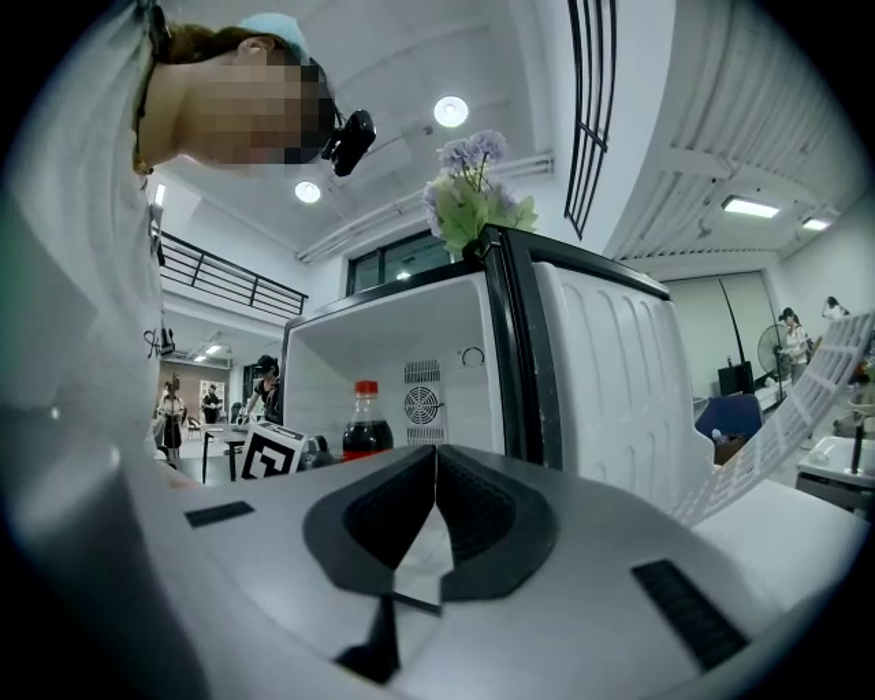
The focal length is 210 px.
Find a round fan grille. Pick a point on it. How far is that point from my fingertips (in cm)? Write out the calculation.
Where the fingertips would meet: pixel (425, 442), depth ≈ 10.7 cm
Round fan grille: pixel (420, 402), depth ≈ 43.9 cm
Forward = object depth − fingertip depth = 43.9 − 10.7 = 33.2 cm
Right of the fingertips ≈ -3.1 cm
Down from the fingertips ≈ 7.3 cm
Distance = √(forward² + right² + down²) = √(33.2² + (-3.1)² + 7.3²) = 34.1 cm
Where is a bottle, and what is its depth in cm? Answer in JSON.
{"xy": [369, 434], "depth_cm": 22.8}
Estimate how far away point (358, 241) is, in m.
4.446
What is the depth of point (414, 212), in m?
3.947
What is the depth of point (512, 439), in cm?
15.1
